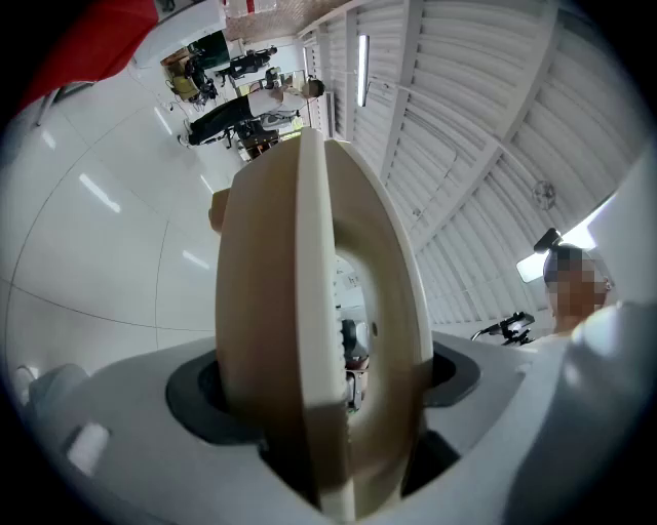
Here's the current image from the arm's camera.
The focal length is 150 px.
The camera depth at the telephone at x=307, y=307 is 47 mm.
The camera sees point x=302, y=277 at a depth of 50 mm.
